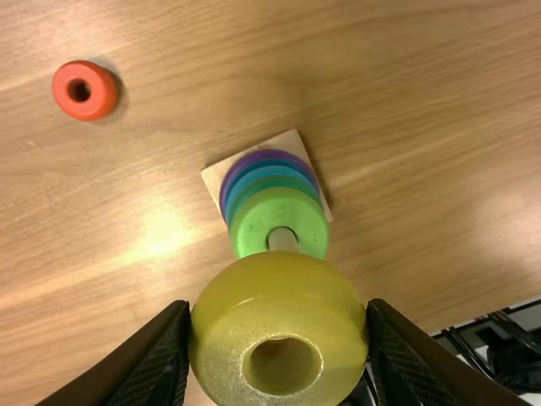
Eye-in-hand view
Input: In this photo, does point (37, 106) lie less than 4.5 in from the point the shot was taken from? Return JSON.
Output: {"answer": false}
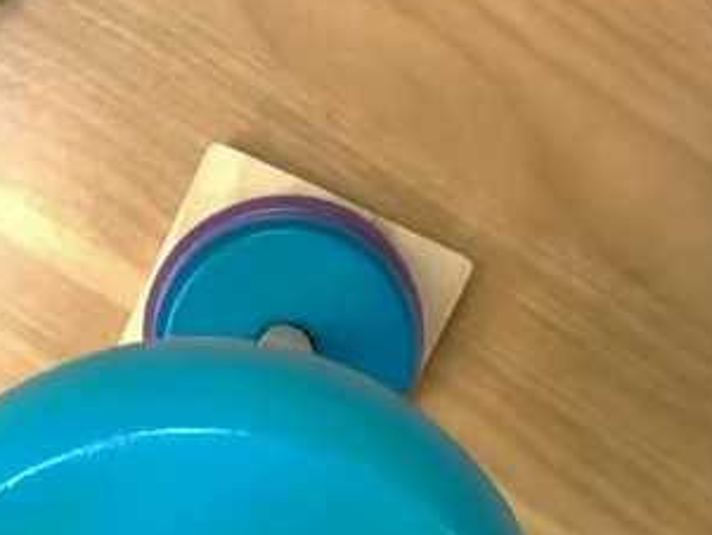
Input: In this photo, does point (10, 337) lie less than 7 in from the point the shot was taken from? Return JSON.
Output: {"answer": false}
